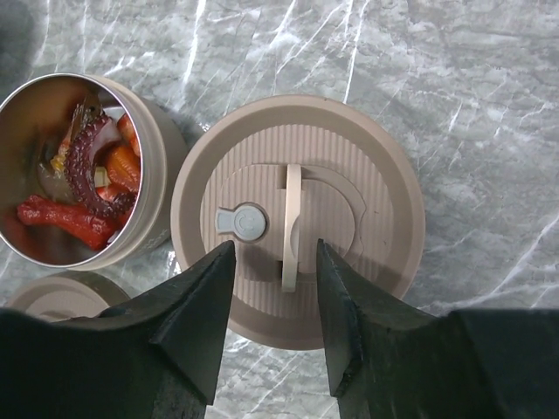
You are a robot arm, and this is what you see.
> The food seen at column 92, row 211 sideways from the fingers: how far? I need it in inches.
left 4.3
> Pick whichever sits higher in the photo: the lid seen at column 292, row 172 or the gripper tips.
the lid seen at column 292, row 172
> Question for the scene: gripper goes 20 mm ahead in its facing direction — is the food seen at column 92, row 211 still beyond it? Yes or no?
yes
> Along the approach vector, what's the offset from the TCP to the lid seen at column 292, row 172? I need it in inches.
0.9
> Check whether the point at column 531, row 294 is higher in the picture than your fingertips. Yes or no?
no
